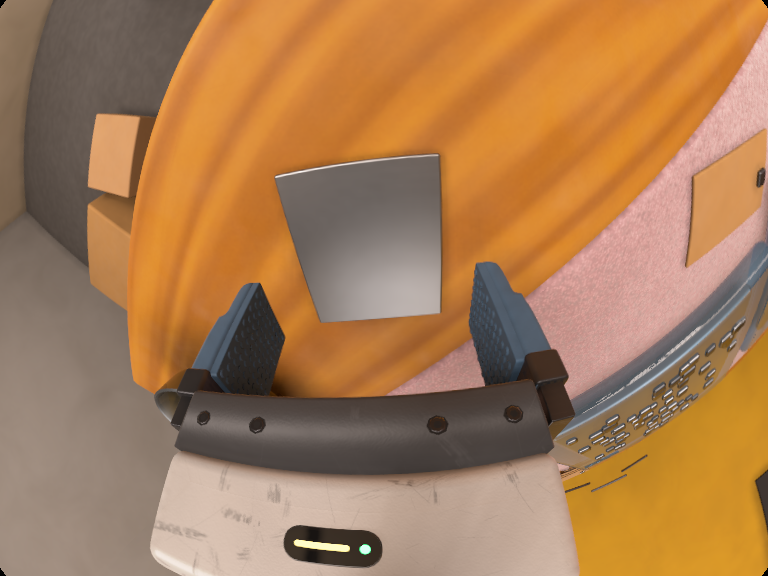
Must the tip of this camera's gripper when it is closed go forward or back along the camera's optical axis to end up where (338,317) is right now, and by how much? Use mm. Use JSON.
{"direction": "forward", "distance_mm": 51}

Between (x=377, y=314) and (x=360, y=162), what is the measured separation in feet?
0.310

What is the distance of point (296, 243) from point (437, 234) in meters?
0.075

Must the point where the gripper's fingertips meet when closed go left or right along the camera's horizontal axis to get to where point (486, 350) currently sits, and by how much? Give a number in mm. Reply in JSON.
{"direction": "right", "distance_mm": 48}

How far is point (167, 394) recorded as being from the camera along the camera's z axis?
204 mm

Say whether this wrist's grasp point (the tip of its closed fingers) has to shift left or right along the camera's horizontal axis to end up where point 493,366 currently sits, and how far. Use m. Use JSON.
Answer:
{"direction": "right", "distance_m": 0.047}

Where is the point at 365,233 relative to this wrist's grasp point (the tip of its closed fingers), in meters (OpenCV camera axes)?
(-0.003, -0.036, 0.014)

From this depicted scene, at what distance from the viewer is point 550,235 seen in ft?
0.479

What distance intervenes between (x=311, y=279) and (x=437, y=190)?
86 mm

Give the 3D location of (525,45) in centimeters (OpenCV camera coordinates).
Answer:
(6.3, -10.9, 8.4)

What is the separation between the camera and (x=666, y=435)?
2.194 ft

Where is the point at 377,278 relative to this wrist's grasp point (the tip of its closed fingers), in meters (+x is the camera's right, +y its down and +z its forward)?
(0.003, -0.013, 0.032)

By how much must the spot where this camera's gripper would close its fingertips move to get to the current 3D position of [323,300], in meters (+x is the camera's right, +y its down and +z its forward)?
(-0.030, 0.000, 0.042)

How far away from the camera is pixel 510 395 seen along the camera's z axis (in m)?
0.060

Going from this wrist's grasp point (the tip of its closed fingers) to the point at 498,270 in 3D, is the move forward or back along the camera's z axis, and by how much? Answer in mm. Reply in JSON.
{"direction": "back", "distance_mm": 22}

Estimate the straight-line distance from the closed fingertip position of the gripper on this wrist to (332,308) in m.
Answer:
0.053

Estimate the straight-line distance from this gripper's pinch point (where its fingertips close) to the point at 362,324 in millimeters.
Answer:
62

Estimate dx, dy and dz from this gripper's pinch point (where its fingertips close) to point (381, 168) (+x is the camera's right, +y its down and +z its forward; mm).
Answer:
(6, -62, -8)

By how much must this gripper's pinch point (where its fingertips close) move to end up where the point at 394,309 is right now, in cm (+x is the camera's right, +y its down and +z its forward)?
(1.3, 0.6, 4.6)

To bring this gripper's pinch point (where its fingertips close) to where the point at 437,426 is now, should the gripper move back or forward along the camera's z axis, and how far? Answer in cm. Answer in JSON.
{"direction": "back", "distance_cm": 7.4}
